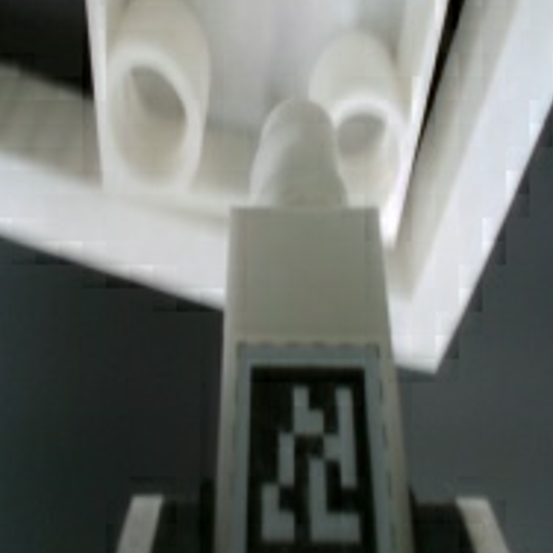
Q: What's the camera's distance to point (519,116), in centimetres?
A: 14.5
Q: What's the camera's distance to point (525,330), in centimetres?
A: 22.0
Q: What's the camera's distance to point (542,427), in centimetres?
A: 24.6
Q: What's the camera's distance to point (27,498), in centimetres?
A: 27.7
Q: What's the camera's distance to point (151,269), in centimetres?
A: 16.9
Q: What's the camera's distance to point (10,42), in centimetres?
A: 16.8
